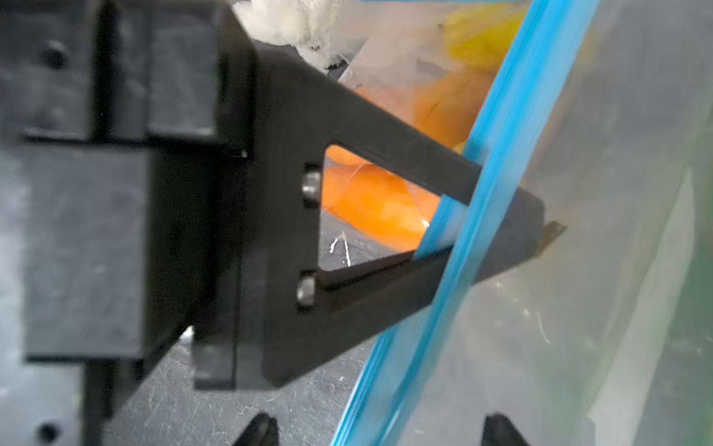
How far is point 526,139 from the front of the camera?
4.01 inches

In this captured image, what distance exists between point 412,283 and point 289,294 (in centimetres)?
3.2

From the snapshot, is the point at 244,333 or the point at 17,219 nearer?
the point at 17,219

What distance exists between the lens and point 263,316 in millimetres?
84

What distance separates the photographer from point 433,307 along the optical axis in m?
0.105

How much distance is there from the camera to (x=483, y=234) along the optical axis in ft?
0.337

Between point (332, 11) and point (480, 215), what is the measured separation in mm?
408

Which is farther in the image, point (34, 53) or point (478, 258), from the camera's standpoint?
point (478, 258)

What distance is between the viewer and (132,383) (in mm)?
71

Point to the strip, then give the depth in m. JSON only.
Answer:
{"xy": [518, 83], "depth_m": 0.103}

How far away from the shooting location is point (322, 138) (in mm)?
85

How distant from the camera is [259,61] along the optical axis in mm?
76

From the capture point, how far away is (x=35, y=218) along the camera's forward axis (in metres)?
0.055

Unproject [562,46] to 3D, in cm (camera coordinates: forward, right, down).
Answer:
(9.9, 5.3, -4.2)

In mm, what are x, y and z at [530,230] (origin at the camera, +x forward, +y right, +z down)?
(107, 47, 2)

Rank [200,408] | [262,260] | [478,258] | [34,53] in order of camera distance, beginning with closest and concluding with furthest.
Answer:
[34,53] < [262,260] < [478,258] < [200,408]

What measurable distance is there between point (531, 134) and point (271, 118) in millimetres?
66

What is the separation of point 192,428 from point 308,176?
431 mm
